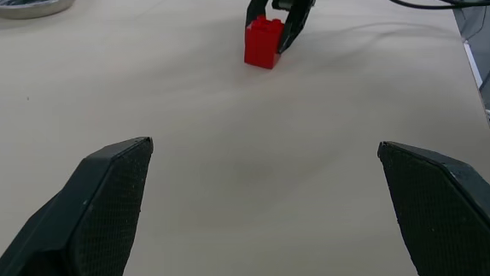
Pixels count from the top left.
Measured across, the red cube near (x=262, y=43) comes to 3.5cm.
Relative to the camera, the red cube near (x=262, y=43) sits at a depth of 33.6cm.
